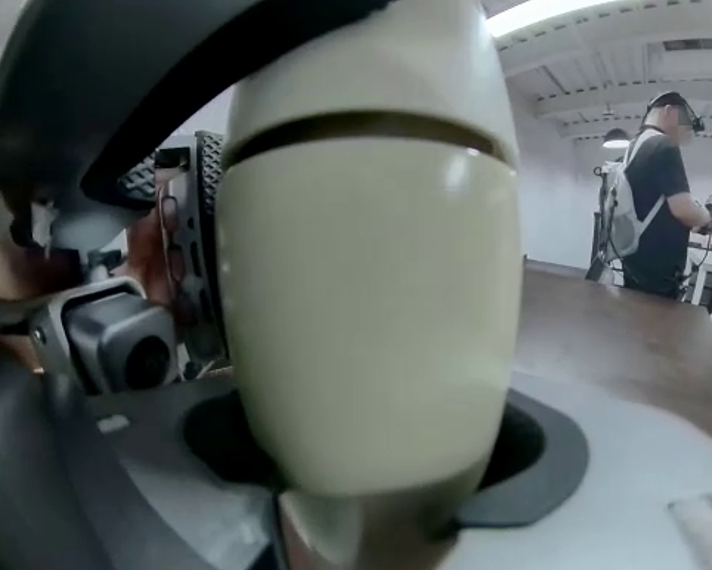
hey which is further back, the bottle at pixel 368,281 or the spot at pixel 544,107
A. the bottle at pixel 368,281 B. the spot at pixel 544,107
B. the spot at pixel 544,107
Find which of the spot at pixel 399,350 and the spot at pixel 541,111 lies farther from the camera.
A. the spot at pixel 399,350 B. the spot at pixel 541,111
B. the spot at pixel 541,111
What is the depth value of the spot at pixel 557,358?
A. 36.4 cm B. 56.5 cm
A. 36.4 cm
How far does the camera sit from the spot at pixel 384,338?
A. 2.6 cm B. 8.4 cm C. 5.7 cm D. 3.9 cm
C. 5.7 cm
Give the depth of the spot at pixel 535,260 relative to the camera.
A. 509.2 cm B. 119.2 cm C. 313.9 cm D. 193.5 cm
C. 313.9 cm
